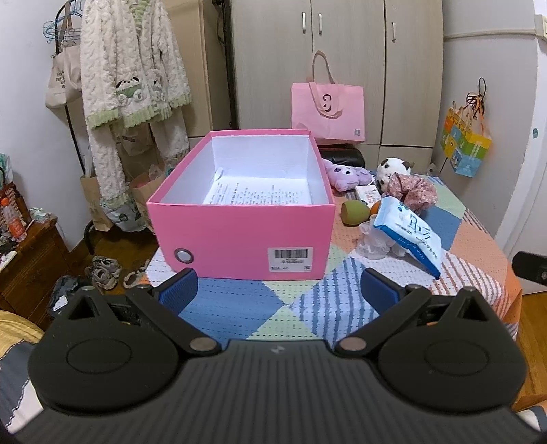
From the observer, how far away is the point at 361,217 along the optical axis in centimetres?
37.9

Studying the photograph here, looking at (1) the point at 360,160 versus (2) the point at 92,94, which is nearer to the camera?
(2) the point at 92,94

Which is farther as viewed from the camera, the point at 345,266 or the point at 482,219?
the point at 482,219

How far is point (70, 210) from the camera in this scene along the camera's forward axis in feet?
3.643

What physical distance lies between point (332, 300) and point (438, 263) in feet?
0.508

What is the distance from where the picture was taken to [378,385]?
44 millimetres

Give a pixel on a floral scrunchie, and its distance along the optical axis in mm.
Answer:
(411, 190), 364 mm

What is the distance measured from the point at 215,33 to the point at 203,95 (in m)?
0.367

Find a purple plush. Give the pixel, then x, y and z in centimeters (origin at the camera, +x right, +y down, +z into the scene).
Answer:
(346,175), at (13.3, -6.9, 47.2)

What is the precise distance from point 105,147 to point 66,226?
2.362ft

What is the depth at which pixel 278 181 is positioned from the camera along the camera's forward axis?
20.38 inches

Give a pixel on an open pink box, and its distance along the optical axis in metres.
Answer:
(239,236), 0.264 metres

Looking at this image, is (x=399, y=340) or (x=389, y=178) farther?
(x=389, y=178)

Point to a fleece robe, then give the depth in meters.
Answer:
[130,67], 0.718 meters

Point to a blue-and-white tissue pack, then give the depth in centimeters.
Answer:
[408,236], 28.7 centimeters

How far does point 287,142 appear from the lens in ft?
1.597

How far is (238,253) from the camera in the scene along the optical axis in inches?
10.92

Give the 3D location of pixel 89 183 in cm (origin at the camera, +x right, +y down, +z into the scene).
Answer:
(-99.6, -14.9, 108.9)

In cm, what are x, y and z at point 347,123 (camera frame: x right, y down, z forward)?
(29.4, -36.3, 98.5)

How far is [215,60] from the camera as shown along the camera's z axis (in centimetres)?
113.2

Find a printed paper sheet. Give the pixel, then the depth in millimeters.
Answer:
[256,194], 477 millimeters

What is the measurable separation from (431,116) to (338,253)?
116.5 centimetres

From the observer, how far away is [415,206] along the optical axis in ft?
1.177
